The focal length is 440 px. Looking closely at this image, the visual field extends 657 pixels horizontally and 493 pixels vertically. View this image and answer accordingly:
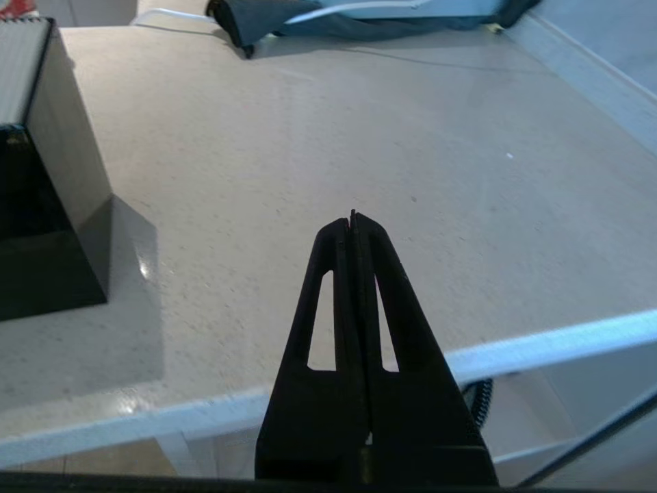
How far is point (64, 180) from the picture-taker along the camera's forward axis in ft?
0.83

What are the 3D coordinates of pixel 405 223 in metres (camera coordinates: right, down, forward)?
(0.068, -0.020, 0.399)

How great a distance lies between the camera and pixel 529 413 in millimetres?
722

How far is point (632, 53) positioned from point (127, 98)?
1.918ft

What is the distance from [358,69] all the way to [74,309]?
0.46 metres

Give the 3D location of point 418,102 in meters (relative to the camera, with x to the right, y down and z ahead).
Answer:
(0.110, -0.177, 0.546)

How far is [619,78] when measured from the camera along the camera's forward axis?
53.0cm

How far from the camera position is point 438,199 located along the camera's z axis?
0.42 meters

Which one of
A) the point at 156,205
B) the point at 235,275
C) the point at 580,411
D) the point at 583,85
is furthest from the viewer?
the point at 580,411

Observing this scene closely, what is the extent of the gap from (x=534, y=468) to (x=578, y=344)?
0.47 m

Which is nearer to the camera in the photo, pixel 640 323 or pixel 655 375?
pixel 640 323

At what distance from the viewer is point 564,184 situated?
0.46 meters

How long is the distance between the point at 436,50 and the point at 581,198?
0.34 meters

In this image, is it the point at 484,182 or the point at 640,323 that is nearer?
the point at 640,323

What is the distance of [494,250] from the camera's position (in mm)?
385

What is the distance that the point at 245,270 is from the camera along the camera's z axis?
1.138 ft

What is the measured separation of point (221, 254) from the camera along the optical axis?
0.36m

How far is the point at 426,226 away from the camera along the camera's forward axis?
0.40 metres

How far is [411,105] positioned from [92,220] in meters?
0.39

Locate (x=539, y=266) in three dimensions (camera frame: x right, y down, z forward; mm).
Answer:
(178, 17, 376)

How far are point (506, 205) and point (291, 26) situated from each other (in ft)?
1.31

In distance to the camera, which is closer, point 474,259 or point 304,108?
point 474,259

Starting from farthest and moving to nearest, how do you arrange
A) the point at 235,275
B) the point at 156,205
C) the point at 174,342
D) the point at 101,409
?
the point at 156,205 > the point at 235,275 > the point at 174,342 > the point at 101,409
